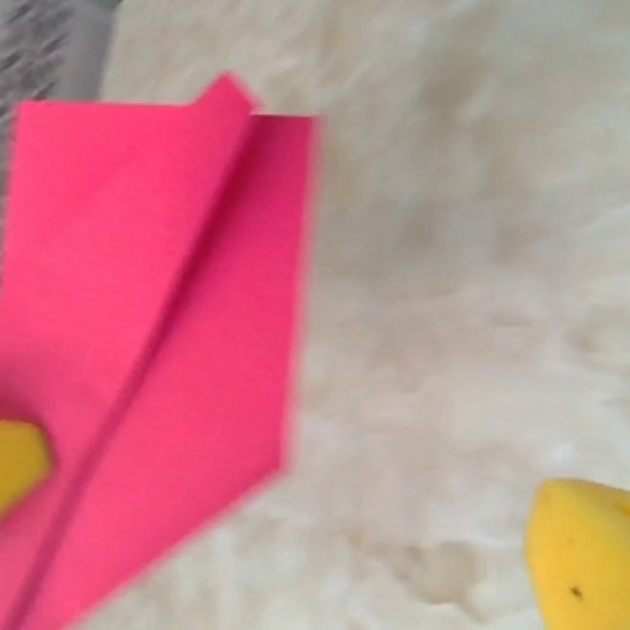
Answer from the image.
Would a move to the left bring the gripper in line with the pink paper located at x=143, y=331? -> yep
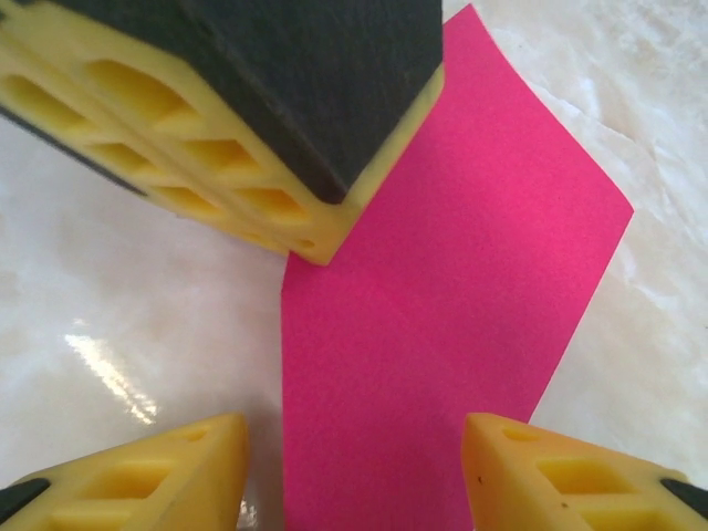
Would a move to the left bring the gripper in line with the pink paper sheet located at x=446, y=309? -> nope
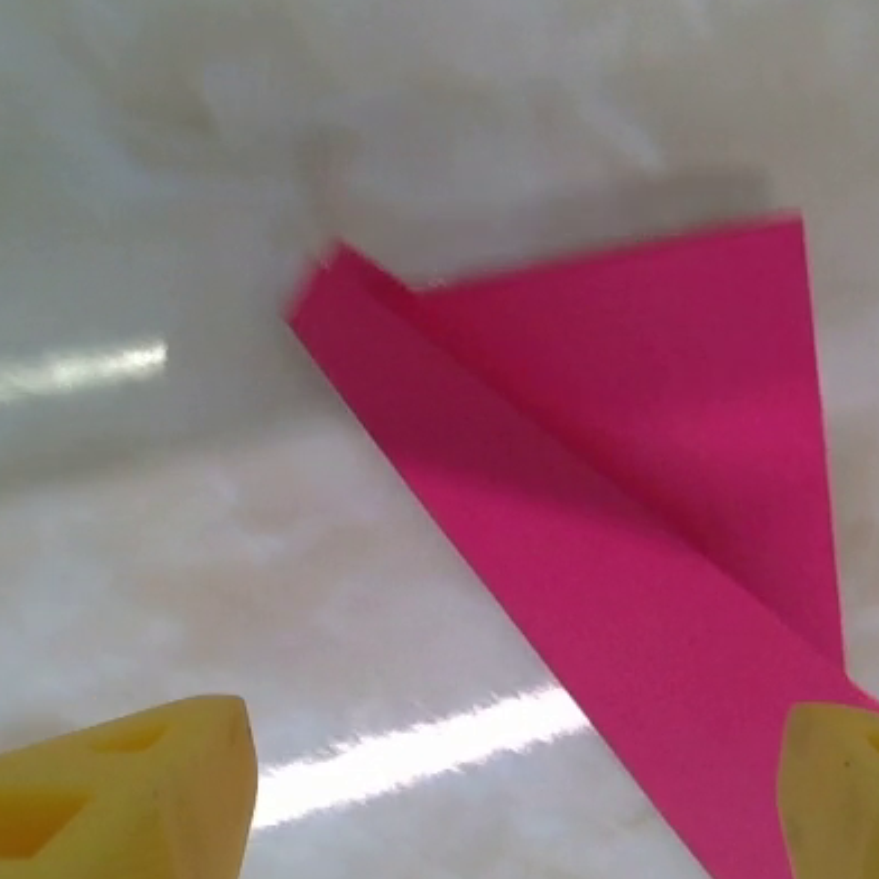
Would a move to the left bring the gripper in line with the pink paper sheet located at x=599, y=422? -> nope
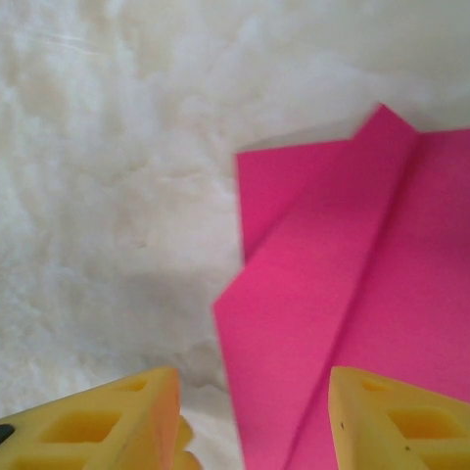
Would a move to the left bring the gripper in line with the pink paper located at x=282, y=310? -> nope
